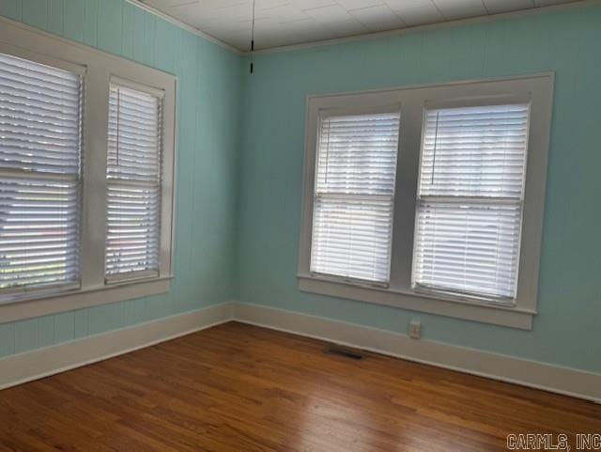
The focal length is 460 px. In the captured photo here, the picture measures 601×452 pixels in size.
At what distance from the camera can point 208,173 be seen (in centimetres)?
430

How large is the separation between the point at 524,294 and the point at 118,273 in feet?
10.0

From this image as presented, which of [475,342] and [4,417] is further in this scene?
[475,342]

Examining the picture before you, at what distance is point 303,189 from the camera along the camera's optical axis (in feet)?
14.0

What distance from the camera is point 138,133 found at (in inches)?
142

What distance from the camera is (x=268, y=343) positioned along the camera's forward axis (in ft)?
13.2

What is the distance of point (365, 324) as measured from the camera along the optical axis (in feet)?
13.1

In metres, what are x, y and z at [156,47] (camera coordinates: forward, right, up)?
(3.69, -1.17, 1.44)

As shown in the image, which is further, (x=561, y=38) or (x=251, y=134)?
(x=251, y=134)

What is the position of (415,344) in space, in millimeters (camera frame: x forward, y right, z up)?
(3752, 947, -974)

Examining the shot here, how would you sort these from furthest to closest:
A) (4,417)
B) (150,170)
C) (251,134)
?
1. (251,134)
2. (150,170)
3. (4,417)

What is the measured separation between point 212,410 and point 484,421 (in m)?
1.62

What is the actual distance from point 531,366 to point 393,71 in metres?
2.52

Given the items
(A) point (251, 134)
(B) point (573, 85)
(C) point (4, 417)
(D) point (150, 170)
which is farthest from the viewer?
(A) point (251, 134)

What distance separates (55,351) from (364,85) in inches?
124

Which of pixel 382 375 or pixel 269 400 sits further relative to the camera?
pixel 382 375

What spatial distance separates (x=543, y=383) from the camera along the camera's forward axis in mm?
3266

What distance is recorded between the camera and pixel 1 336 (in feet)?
9.29

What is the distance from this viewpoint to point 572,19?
3143 millimetres

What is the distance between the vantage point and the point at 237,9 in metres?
3.54

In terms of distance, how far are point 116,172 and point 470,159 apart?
268cm

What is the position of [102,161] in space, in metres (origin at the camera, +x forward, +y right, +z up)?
(3.32, -1.44, 0.47)

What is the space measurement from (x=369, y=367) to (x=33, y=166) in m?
2.76
